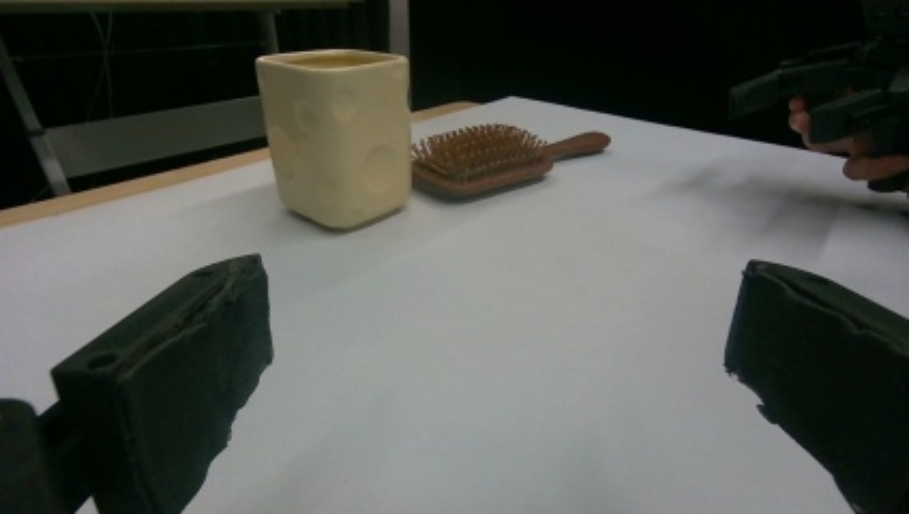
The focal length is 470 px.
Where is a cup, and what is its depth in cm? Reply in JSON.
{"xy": [333, 91], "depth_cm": 27.8}
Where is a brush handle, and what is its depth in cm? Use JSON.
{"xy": [586, 144], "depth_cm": 48.4}
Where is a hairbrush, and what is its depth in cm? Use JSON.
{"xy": [474, 159], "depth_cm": 38.9}
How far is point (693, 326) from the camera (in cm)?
24.9
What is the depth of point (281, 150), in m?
0.322
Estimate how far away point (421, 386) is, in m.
0.206
